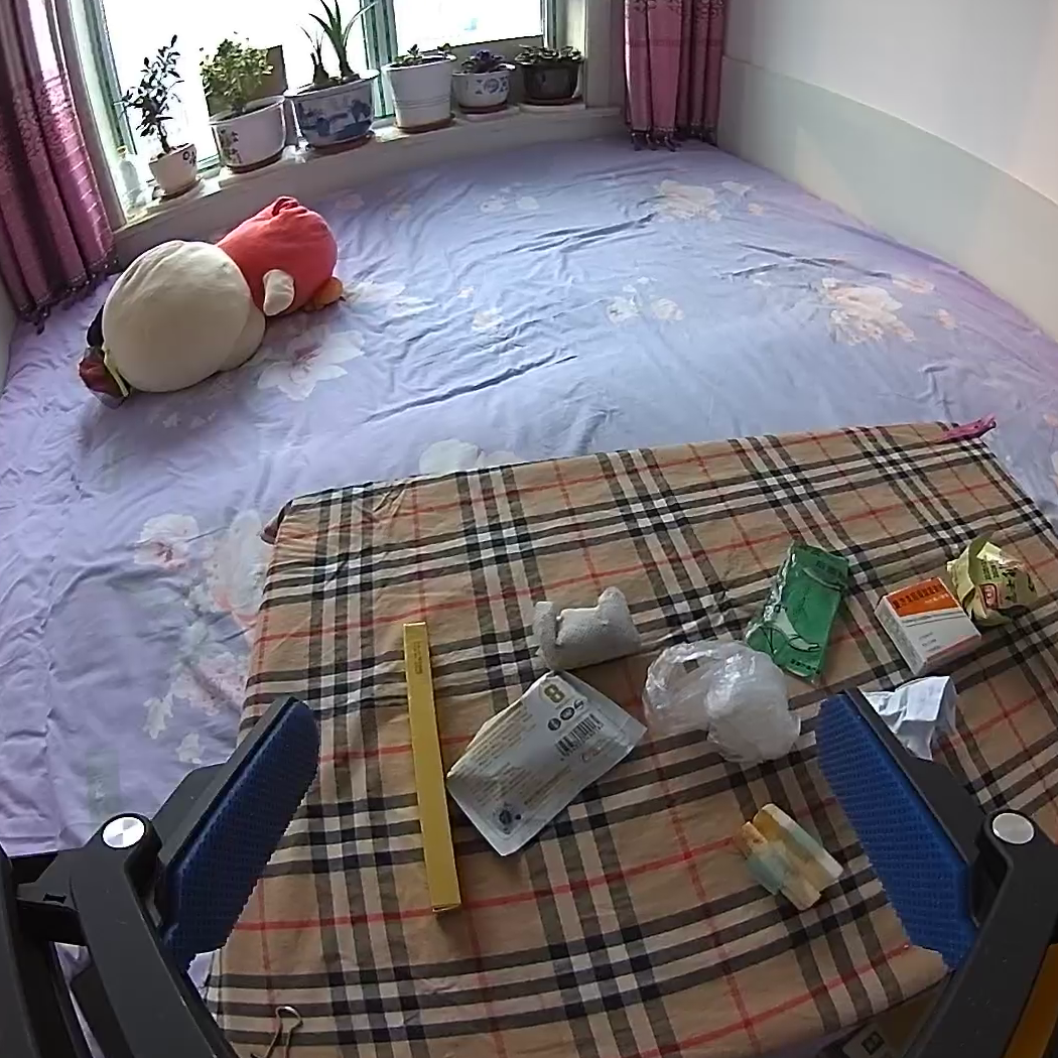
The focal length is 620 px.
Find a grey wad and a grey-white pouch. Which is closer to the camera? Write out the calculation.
Grey wad: at (583, 631), depth ≈ 31.0 cm
Grey-white pouch: at (541, 760), depth ≈ 27.3 cm
Comparison: 27.3 < 31.0
Closer: grey-white pouch
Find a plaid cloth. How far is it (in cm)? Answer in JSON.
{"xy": [674, 987], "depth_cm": 20.6}
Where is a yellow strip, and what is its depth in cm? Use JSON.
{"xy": [429, 755], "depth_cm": 27.5}
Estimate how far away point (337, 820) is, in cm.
26.3
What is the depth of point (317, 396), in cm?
90.9
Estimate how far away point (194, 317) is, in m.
0.849
